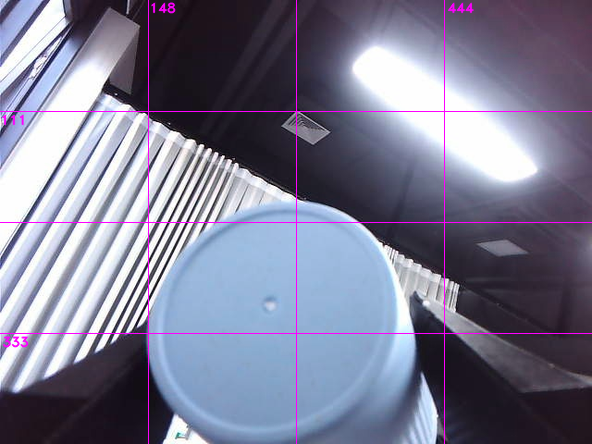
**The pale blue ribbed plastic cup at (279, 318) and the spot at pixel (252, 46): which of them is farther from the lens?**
The spot at pixel (252, 46).

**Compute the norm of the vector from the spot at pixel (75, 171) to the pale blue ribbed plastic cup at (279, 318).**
Roughly 2.89 m.

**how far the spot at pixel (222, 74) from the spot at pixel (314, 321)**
Roughly 3.10 m.

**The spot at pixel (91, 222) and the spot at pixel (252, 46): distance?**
Roughly 1.48 m.

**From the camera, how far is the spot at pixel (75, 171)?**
Roughly 2.60 m.

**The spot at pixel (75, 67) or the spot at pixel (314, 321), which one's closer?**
The spot at pixel (314, 321).

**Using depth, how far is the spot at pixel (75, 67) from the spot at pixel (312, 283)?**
Roughly 3.01 m.

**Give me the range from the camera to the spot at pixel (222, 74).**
Roughly 2.94 m.

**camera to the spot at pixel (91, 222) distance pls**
Roughly 2.58 m.

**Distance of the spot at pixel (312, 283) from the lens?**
Roughly 0.09 m.

